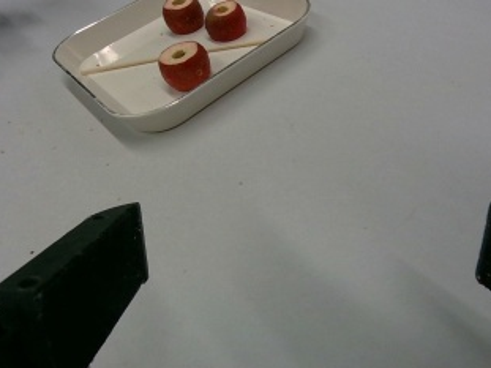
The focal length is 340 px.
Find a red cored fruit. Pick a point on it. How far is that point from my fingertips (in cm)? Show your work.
Where the fingertips would meet: pixel (305, 209), depth ~ 11.2 cm
Red cored fruit: pixel (224, 19), depth ~ 23.1 cm
Forward = object depth - fingertip depth = 23.1 - 11.2 = 11.9 cm
Right of the fingertips ~ -4.5 cm
Down from the fingertips ~ -12.1 cm
Total distance = sqrt(forward**2 + right**2 + down**2) = sqrt(11.9**2 + (-4.5)**2 + (-12.1)**2) = 17.6 cm
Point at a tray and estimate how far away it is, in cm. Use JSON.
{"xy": [130, 37], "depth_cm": 27.8}
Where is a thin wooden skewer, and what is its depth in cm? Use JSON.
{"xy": [101, 68], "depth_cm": 25.3}
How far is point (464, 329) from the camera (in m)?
0.109
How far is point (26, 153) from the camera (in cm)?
20.8
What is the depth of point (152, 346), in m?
0.123
